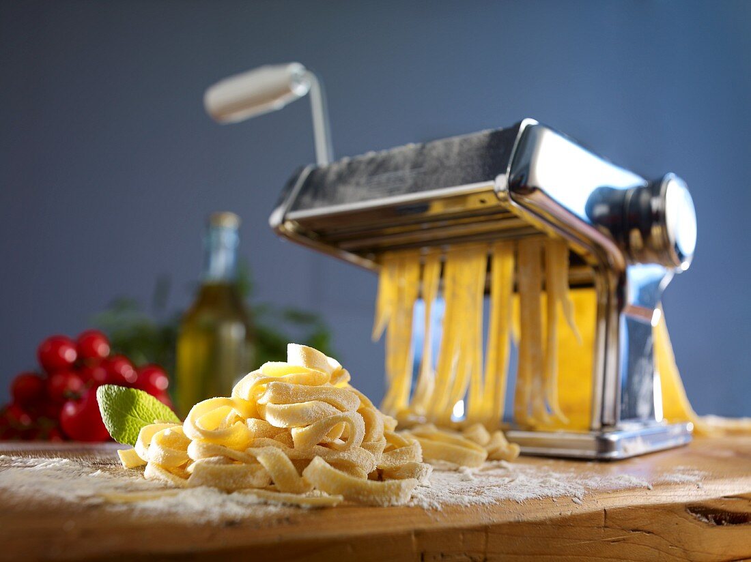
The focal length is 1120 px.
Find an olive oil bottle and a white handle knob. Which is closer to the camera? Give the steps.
Olive oil bottle: at (215, 323), depth ≈ 92.8 cm
White handle knob: at (256, 91), depth ≈ 79.3 cm
Depths: 79.3 < 92.8
Answer: white handle knob
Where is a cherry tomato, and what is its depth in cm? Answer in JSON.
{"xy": [83, 419], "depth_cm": 66.4}
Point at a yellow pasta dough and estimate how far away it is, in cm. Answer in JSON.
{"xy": [287, 440], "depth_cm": 45.8}
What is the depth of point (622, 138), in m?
1.189
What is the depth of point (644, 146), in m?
1.184
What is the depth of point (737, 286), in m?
1.110
